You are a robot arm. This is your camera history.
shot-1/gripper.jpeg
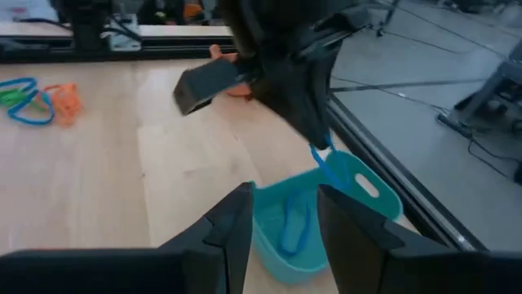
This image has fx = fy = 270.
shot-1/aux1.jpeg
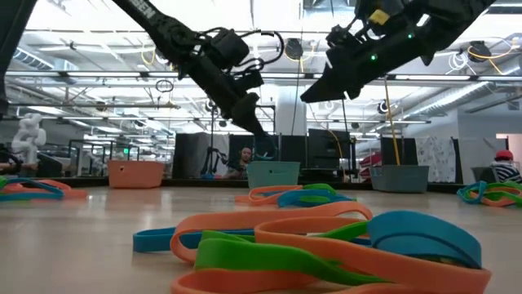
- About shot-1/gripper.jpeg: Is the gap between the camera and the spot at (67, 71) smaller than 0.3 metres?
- No
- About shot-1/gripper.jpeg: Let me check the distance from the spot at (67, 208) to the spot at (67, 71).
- Approx. 0.299 metres
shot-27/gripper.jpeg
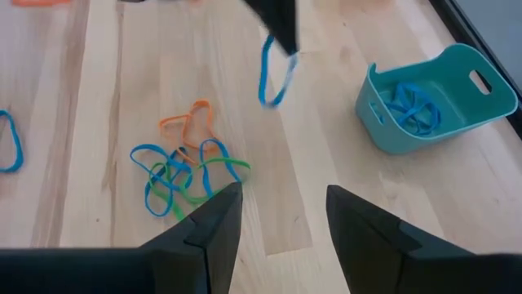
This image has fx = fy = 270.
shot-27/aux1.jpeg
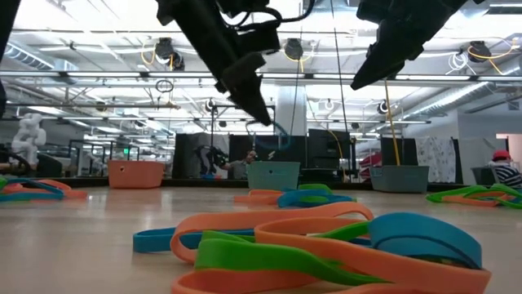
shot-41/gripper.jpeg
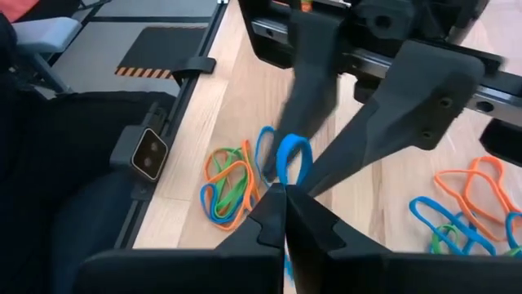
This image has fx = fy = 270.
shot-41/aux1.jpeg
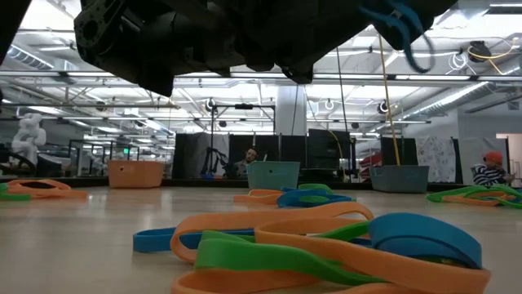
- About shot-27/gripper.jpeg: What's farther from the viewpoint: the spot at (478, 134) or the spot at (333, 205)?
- The spot at (478, 134)
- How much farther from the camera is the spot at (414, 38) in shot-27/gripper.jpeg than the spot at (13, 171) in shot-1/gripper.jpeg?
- 0.102 metres
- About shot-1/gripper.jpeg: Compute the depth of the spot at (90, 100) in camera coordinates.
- Approx. 0.405 metres
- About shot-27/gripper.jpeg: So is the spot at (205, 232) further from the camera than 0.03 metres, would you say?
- Yes
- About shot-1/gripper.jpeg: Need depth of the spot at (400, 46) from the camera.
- Approx. 3.429 metres
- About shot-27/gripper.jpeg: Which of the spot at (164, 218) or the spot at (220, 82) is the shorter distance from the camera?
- The spot at (164, 218)
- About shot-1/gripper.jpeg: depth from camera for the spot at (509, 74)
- Approx. 1.915 metres
